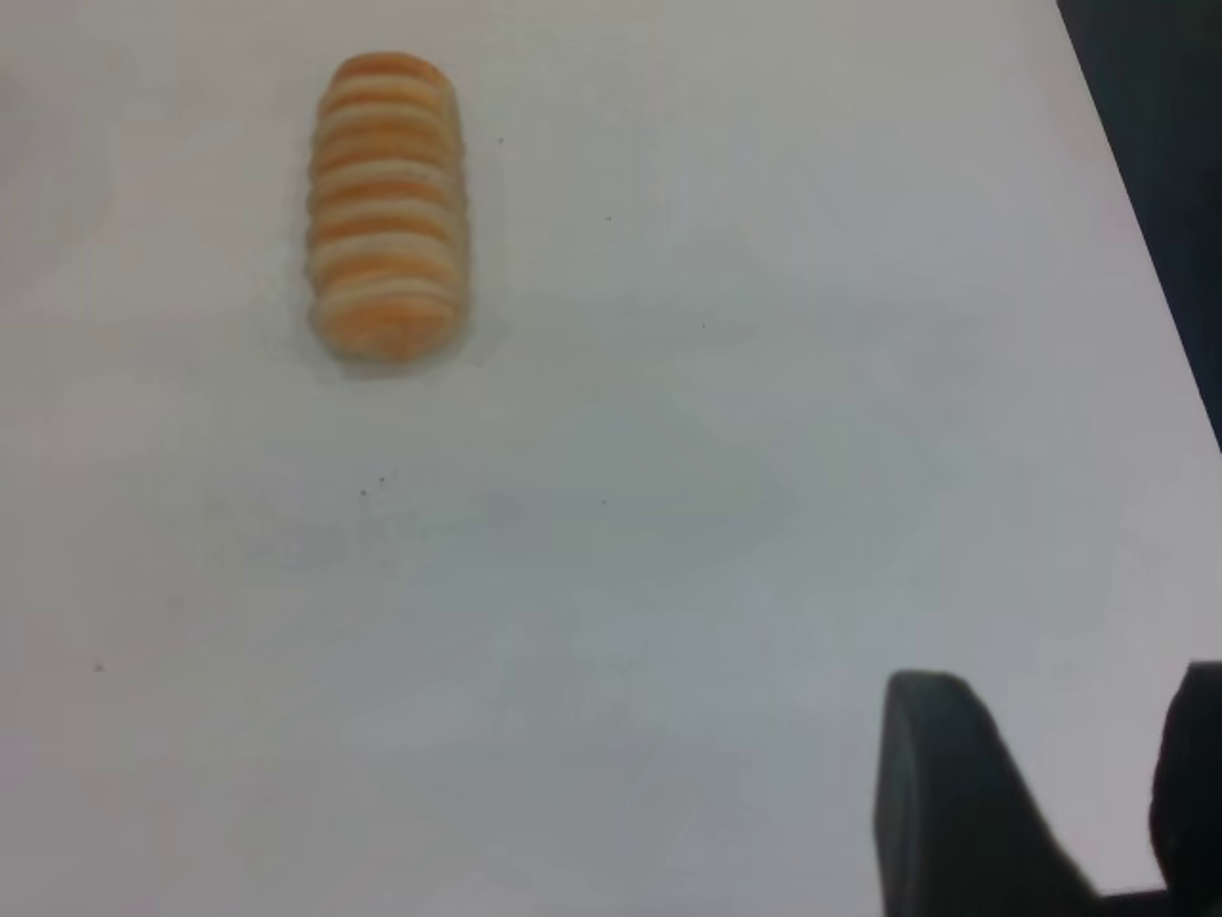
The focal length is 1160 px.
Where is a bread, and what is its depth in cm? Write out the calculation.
Pixel: (388, 209)
Endpoints: (308, 209), (466, 209)
Size in pixels = 466 - 308 = 158 px
Physical size ≈ 6.4 cm
Distance = focal length · physical size / size in pixels = 1160 · 6.4 / 158 = 47.0 cm
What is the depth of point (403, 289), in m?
0.451
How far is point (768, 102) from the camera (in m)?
0.556
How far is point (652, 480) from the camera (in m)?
0.468
